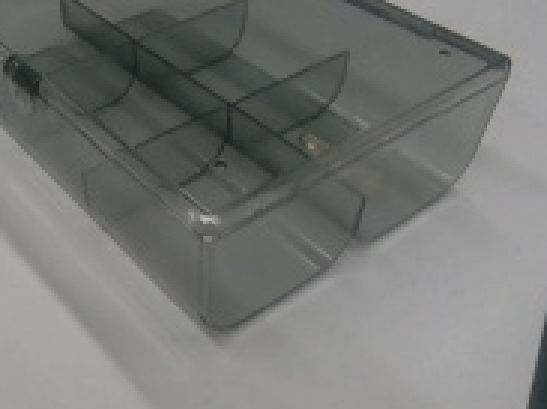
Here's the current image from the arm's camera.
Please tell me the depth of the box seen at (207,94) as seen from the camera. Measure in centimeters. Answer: About 23.6cm
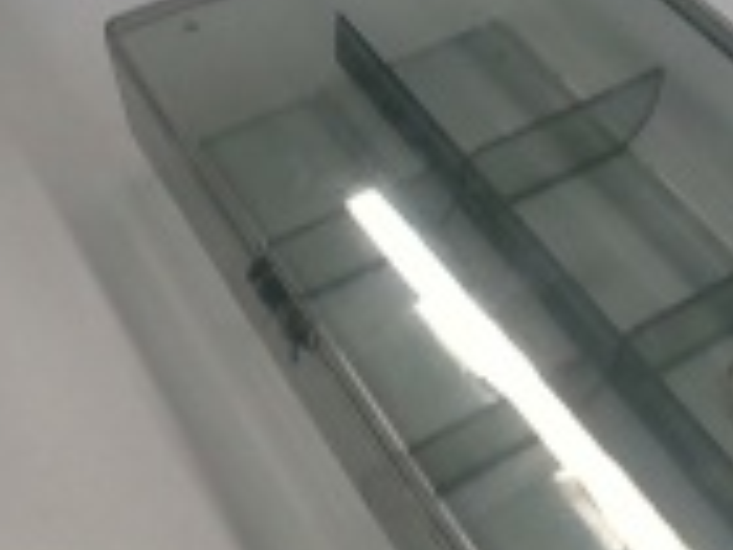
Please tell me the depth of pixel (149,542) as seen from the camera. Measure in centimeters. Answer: About 23.6cm
